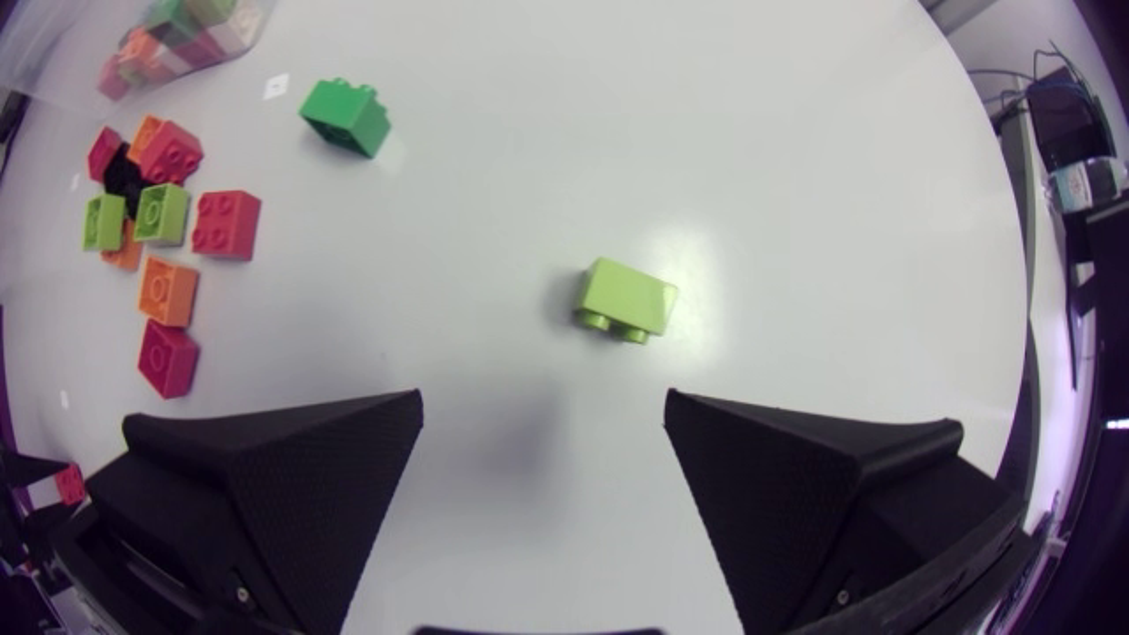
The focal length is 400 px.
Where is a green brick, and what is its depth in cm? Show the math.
Location: (625, 302)
Opposite edges: (583, 287), (668, 318)
Size in the image = sqrt((668 - 583)^2 + (318 - 287)^2) = 90 px
Physical size ≈ 3.3 cm
Distance = focal length * physical size / size in the image = 400 * 3.3 / 90 = 14.7 cm
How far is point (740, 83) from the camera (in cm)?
18.6
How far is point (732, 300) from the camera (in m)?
0.176
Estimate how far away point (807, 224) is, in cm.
18.3
